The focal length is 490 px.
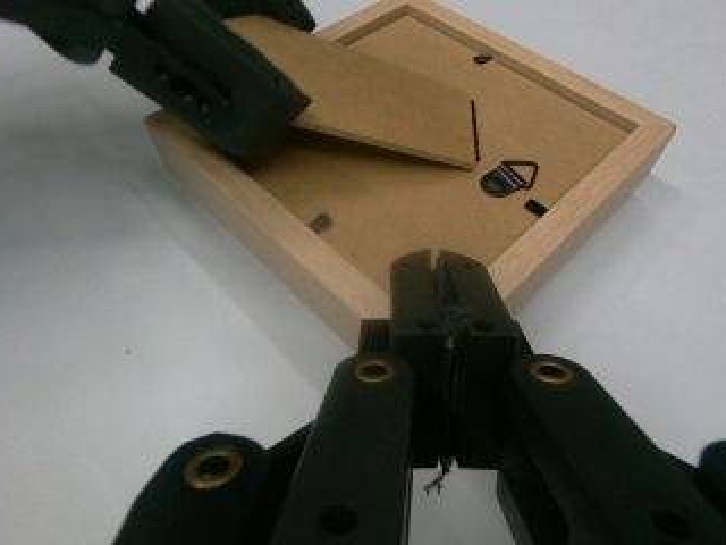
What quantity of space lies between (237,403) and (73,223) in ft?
0.301

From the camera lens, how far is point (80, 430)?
132 mm

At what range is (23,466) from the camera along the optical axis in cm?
12.8

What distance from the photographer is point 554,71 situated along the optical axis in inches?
6.60

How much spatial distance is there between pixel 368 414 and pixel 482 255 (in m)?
0.078

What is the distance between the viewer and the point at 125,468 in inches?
4.98

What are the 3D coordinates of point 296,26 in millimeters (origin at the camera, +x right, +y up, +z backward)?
(-20, 75, -151)

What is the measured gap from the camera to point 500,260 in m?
0.124

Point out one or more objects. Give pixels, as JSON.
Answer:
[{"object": "hanger", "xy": [509, 178]}]

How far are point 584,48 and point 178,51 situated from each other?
0.652 ft

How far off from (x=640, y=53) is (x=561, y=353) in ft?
0.560

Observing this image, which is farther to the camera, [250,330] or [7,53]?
[7,53]

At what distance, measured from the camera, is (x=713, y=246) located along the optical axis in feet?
0.530

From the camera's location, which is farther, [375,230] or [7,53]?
[7,53]

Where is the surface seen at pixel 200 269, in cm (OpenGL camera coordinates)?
(-5.2, 0.1, -16.1)

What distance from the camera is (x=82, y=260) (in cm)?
16.4

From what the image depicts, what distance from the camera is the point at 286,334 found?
14.7 cm

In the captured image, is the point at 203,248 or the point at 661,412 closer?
the point at 661,412
